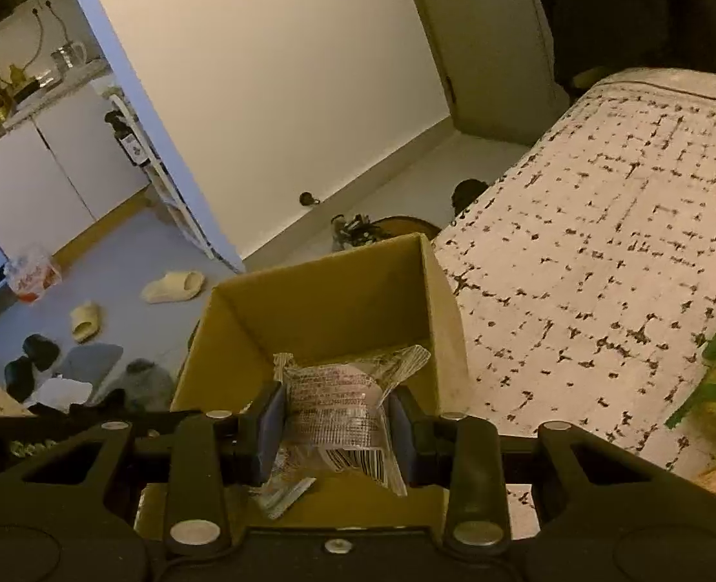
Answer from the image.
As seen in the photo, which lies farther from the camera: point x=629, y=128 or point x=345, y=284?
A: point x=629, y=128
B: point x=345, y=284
A
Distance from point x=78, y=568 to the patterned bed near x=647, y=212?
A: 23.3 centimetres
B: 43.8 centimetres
B
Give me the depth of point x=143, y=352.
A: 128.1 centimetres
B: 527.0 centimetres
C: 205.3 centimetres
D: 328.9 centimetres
A
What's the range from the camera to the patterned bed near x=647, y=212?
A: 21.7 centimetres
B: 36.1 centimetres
B
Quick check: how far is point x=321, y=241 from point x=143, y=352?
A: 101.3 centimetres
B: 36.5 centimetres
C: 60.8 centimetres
C
